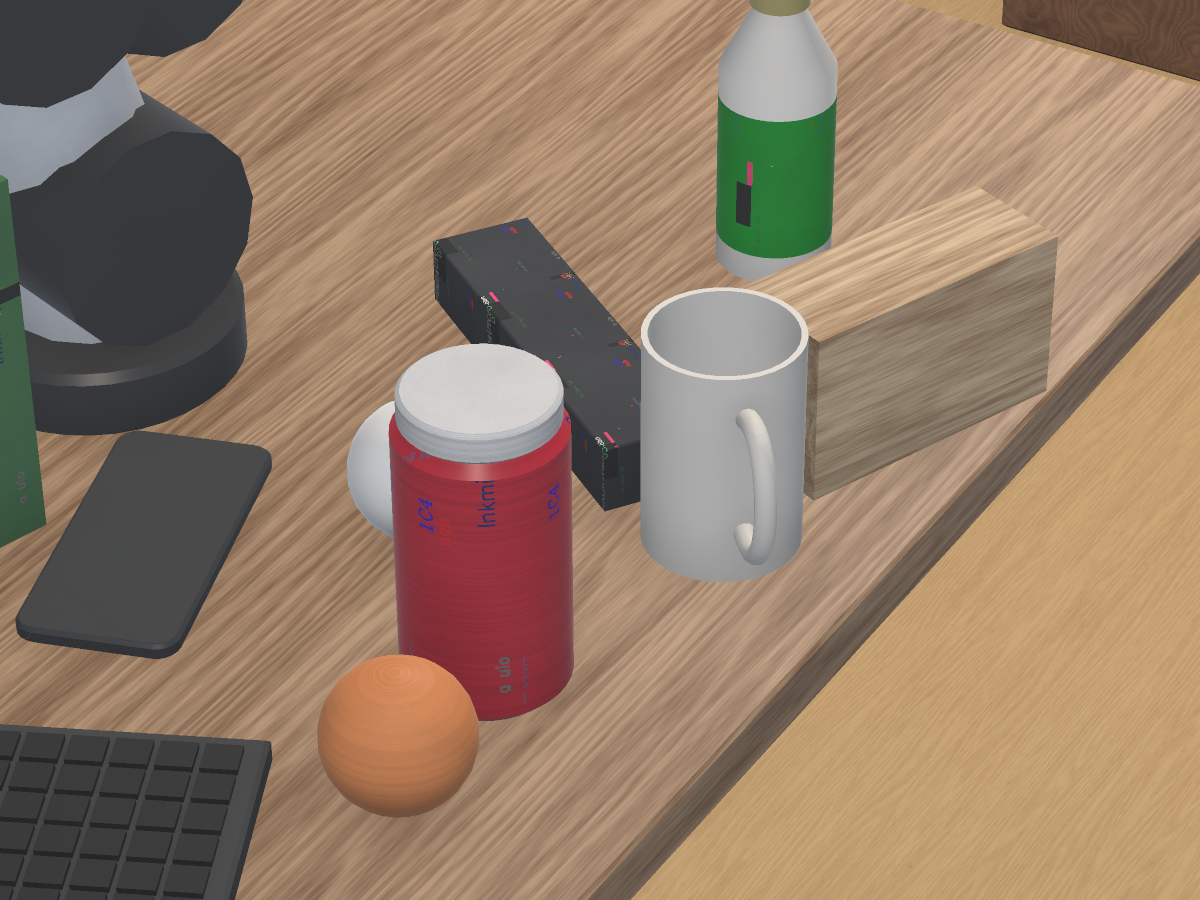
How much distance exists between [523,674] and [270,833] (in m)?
0.128

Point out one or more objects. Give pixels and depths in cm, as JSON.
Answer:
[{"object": "phone", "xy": [145, 545], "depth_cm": 169.4}, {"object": "block", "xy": [919, 332], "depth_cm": 172.4}]

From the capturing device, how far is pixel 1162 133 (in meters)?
2.003

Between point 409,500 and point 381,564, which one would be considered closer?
point 409,500

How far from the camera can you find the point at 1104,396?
122.15 inches

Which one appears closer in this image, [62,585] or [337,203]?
[62,585]

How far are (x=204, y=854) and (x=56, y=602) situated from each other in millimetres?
195

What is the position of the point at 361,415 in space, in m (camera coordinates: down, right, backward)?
(-0.016, -0.114, -1.791)

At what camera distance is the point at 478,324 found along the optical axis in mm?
1822

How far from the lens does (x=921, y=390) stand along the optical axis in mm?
1745

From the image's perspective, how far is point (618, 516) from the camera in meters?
1.724

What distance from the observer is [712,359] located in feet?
5.572

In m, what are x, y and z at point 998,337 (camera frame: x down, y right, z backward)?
(-0.053, 0.187, -1.763)

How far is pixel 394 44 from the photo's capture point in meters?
2.086

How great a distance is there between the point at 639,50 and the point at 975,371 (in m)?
0.397

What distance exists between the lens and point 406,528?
155.7 cm

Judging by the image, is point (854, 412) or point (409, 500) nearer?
point (409, 500)

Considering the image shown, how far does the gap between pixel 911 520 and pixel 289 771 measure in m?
0.325
